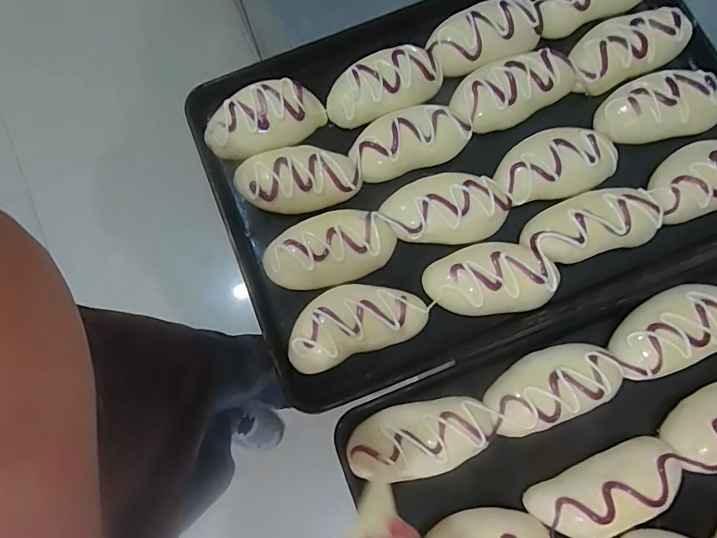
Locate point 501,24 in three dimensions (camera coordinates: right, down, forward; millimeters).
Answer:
(165, -281, 535)

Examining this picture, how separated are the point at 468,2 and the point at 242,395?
656mm

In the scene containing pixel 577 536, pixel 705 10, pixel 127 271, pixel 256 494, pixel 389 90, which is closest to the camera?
pixel 577 536

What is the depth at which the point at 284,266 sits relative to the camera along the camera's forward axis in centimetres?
49.2

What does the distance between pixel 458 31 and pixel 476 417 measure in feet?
1.413

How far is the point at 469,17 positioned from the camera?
1.749 ft

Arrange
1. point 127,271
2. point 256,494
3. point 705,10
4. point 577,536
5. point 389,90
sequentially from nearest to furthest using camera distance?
point 577,536 → point 389,90 → point 705,10 → point 256,494 → point 127,271

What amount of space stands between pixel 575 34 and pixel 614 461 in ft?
1.594

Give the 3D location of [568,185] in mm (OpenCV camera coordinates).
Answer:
(230, -91, 510)

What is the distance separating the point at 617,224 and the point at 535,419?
220 mm

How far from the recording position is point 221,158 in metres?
0.547

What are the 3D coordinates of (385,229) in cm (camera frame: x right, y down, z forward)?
(2.9, -4.3, 50.8)

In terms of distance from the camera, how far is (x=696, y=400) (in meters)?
0.475

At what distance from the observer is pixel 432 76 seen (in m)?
0.535

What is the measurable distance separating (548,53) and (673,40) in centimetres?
14.0

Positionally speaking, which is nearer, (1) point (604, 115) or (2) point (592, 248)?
(2) point (592, 248)

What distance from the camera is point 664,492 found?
17.42 inches

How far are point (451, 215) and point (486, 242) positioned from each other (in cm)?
5.3

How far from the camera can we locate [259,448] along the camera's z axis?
1216 mm

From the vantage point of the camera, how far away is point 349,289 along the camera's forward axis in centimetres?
49.8

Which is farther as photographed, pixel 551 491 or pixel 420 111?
pixel 420 111

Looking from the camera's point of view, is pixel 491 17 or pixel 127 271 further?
pixel 127 271

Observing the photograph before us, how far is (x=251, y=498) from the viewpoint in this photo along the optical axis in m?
1.126
